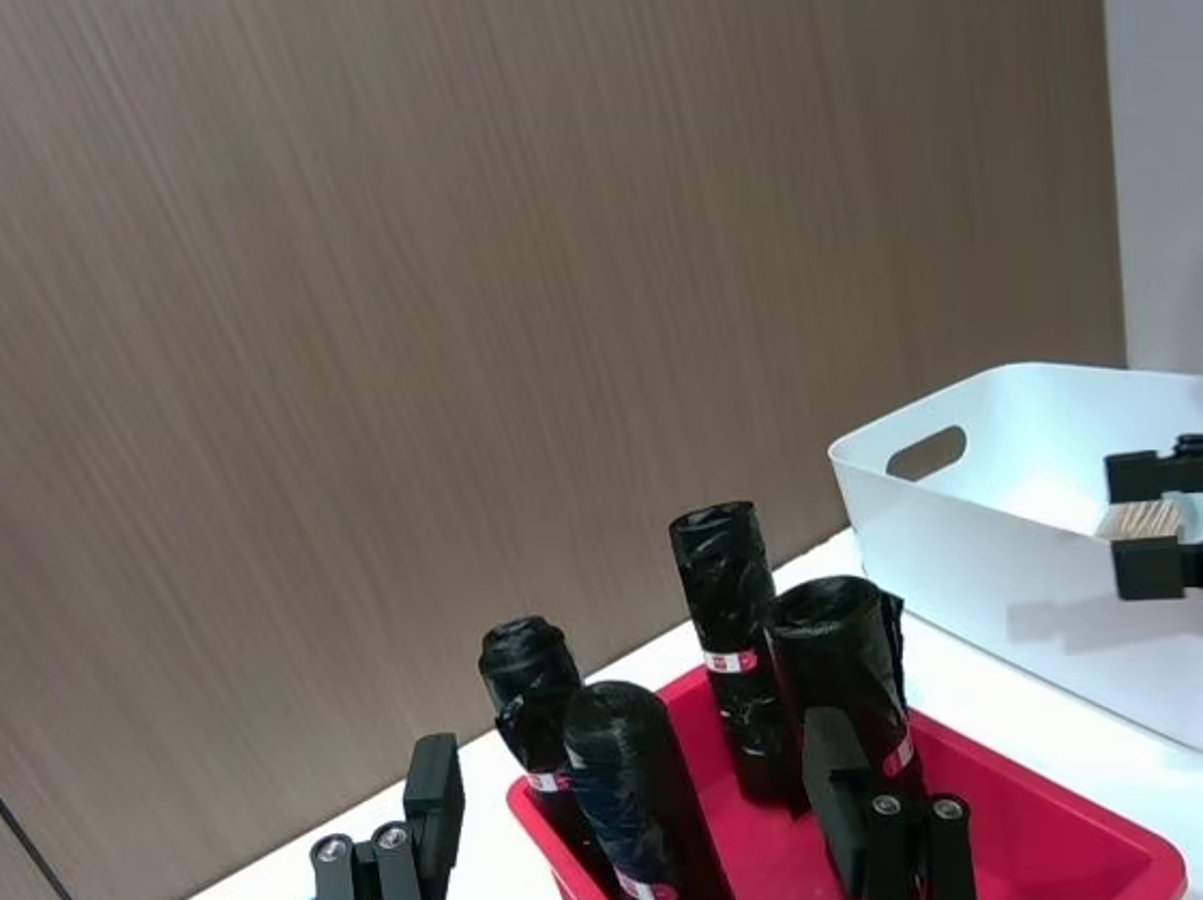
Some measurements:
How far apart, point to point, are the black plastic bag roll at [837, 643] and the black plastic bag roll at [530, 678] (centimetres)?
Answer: 13.5 centimetres
